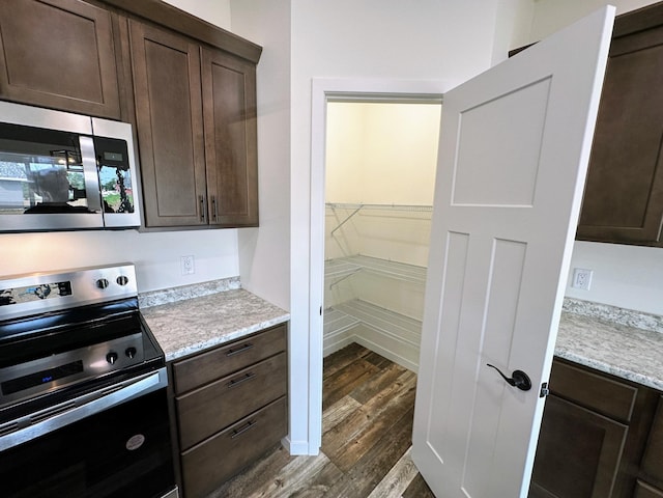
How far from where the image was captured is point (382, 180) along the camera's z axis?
2.63 meters

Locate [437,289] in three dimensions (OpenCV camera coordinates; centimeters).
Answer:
(55, 21, 139)

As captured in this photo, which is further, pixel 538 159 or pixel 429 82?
pixel 429 82

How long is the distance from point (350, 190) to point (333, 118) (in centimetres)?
69

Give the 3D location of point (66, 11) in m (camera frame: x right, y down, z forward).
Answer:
(-1.02, -0.91, 1.04)

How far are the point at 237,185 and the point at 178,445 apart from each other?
1.34 meters

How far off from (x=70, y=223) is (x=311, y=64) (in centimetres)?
129

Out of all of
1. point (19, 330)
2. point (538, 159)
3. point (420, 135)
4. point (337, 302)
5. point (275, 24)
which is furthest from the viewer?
point (337, 302)

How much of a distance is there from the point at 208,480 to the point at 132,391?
2.50 ft

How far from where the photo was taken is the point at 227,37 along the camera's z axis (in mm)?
1394

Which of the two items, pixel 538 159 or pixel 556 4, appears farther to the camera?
pixel 556 4

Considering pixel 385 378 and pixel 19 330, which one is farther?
pixel 385 378

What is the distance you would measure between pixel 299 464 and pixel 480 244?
5.45ft

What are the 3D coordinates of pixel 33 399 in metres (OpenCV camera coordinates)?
(-0.94, 0.47, 0.85)

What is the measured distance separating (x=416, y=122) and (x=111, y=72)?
208 centimetres

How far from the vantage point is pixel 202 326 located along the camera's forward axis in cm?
139

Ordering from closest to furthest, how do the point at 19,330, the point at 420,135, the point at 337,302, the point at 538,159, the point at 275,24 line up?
the point at 538,159
the point at 19,330
the point at 275,24
the point at 420,135
the point at 337,302

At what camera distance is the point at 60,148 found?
3.46 feet

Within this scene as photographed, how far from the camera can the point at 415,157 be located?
7.80ft

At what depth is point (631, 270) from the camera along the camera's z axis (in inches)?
57.4

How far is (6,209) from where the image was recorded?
3.21ft

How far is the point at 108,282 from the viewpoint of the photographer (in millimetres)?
1366

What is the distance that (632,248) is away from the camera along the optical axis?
1.44m
